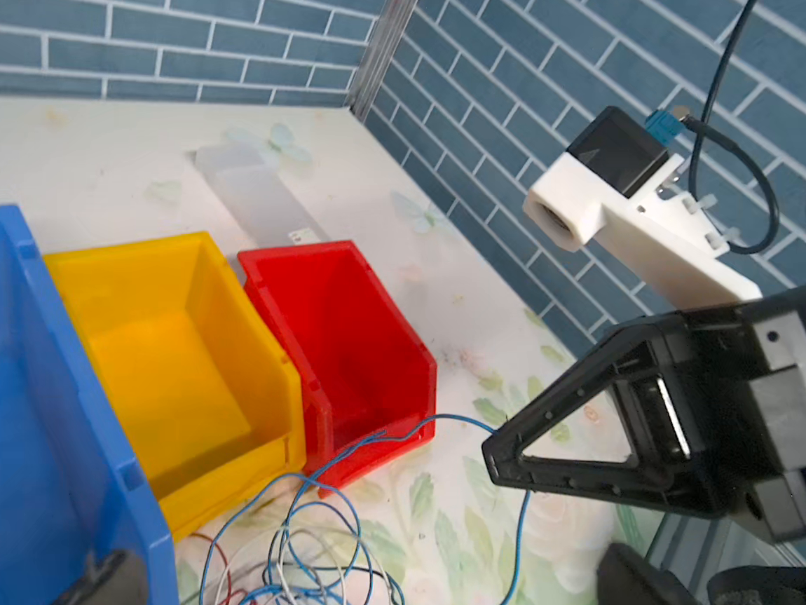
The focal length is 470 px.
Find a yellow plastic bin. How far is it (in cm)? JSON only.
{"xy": [197, 374], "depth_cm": 36.9}
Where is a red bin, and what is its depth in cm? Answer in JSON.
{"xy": [366, 366], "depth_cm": 43.4}
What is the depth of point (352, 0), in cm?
69.1
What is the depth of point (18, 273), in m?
0.254
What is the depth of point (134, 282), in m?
0.344
